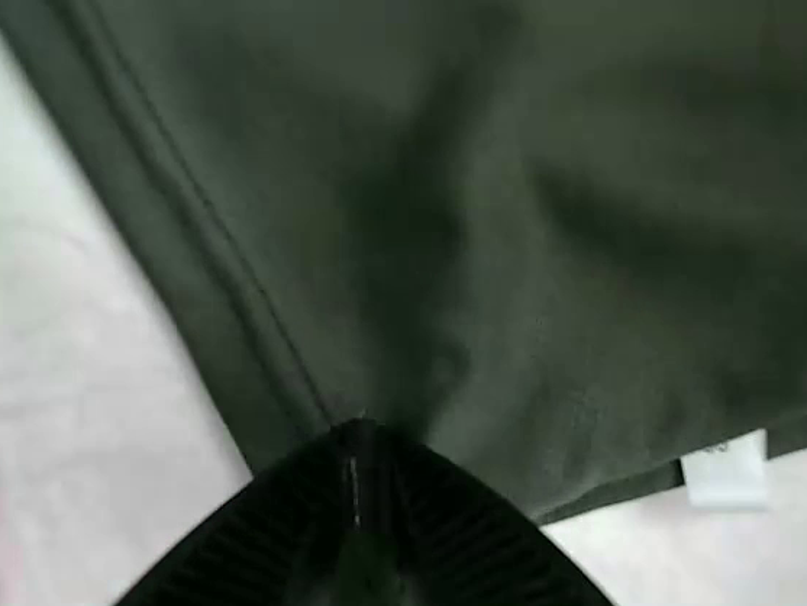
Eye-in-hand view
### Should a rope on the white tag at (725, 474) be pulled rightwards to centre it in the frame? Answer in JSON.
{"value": "no"}

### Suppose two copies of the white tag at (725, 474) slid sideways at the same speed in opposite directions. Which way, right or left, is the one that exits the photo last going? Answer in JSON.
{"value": "left"}

